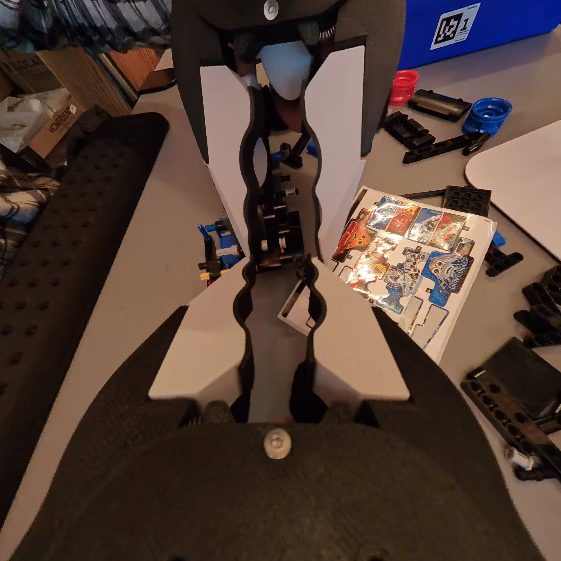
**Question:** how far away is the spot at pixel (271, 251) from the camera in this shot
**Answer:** 15.7 cm.

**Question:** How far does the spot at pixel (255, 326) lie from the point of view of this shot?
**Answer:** 18.2 cm.

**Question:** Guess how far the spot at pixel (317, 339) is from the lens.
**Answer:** 7.9 cm.

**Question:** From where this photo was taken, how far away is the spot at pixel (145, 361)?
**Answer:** 7.1 cm.

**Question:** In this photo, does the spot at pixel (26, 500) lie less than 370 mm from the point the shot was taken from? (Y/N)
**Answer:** Y.

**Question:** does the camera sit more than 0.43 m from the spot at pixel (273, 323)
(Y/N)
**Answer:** N.

